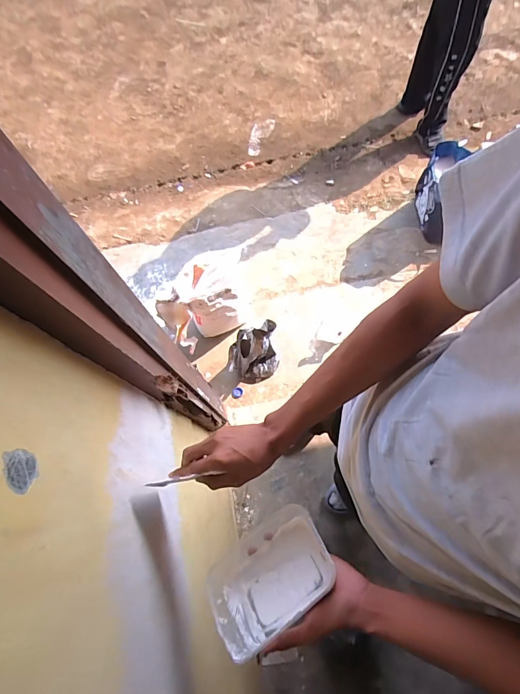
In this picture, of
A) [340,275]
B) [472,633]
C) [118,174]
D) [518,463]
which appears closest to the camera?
[518,463]

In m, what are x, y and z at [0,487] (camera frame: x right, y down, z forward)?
(-0.187, 0.102, 0.258)

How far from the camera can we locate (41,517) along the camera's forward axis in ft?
0.964

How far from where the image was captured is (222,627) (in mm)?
453

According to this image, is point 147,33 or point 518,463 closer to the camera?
point 518,463

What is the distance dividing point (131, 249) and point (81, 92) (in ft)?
3.564

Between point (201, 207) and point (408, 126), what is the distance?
1215 mm

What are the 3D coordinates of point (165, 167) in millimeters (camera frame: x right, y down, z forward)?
(-499, -948, 1934)

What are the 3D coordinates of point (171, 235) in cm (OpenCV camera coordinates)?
(-43.6, -54.4, 179.1)

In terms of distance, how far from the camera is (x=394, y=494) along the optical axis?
15.57 inches

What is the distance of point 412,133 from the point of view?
199.8cm

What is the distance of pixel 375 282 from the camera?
5.434 feet

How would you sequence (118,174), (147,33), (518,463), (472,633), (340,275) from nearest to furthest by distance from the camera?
1. (518,463)
2. (472,633)
3. (340,275)
4. (118,174)
5. (147,33)

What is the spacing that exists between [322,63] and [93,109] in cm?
128.6

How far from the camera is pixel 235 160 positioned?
1947 mm

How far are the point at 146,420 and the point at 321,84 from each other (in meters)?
2.160

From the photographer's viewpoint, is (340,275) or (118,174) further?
(118,174)

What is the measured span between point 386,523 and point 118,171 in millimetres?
2078

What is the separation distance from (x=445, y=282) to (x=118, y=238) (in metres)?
1.775

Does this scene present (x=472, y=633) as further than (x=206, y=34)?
No

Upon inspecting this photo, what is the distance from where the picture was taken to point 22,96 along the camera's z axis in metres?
2.065

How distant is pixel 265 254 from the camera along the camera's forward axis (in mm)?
1707

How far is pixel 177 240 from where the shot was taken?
5.740 feet
